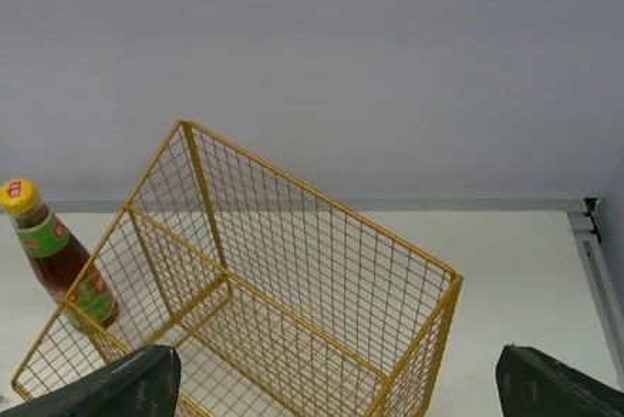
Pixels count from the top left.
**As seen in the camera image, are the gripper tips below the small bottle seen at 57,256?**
Yes

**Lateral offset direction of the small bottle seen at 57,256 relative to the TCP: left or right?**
Left

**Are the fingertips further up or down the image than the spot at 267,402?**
Up

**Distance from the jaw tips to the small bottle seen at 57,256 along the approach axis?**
Approx. 10.4 in

